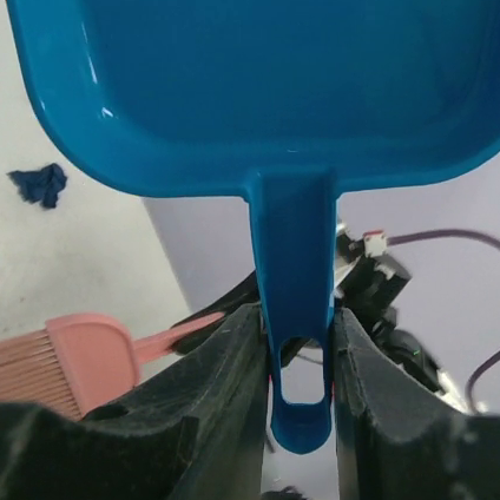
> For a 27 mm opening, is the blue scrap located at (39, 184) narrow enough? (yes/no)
no
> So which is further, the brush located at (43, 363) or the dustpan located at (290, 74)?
brush
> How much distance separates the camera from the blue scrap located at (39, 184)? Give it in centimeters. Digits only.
59.0
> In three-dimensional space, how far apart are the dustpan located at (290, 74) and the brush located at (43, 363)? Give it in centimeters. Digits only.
31.9
